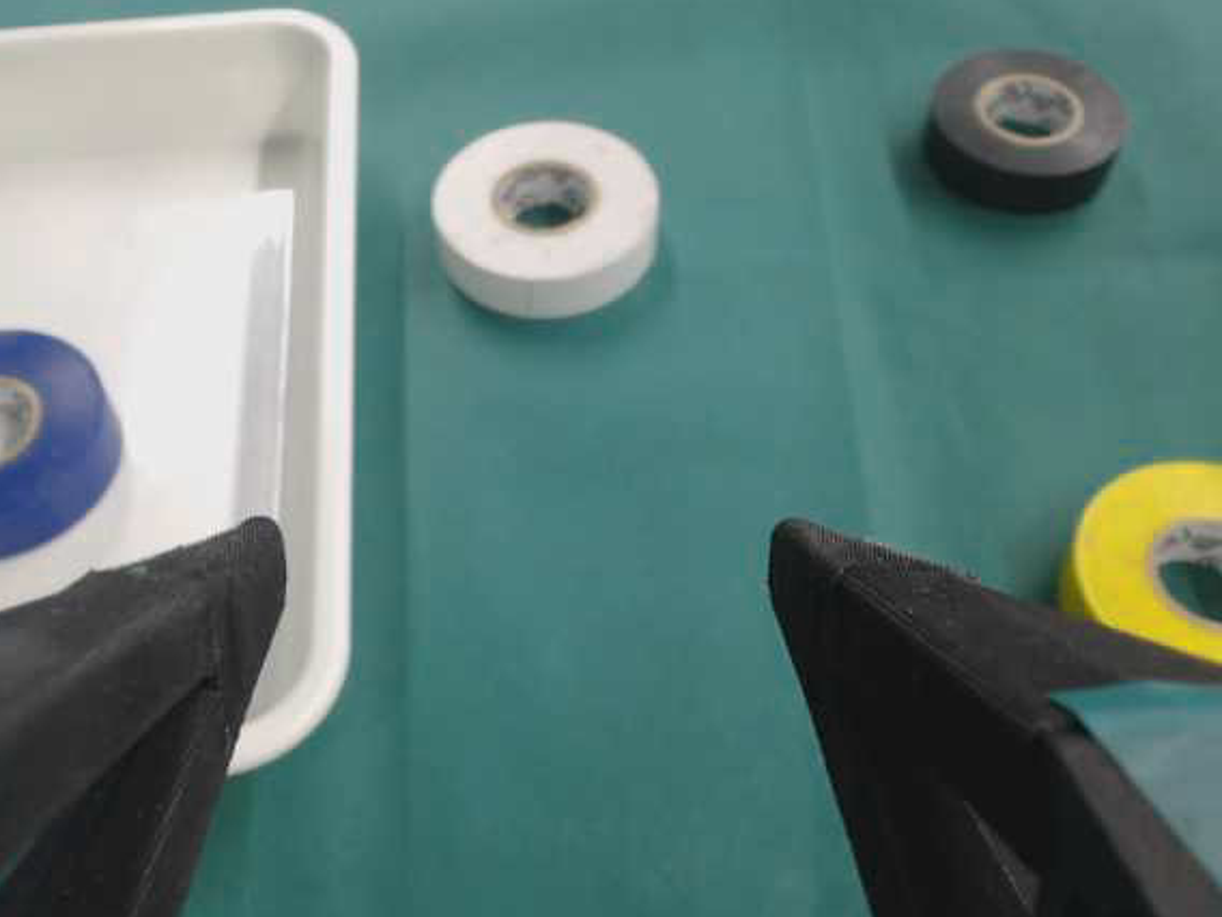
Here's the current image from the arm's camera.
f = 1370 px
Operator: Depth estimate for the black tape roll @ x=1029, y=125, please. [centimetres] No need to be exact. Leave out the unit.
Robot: 48
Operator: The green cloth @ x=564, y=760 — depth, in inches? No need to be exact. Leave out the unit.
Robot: 14
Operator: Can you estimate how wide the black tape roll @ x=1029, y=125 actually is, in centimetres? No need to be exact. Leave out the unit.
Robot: 6
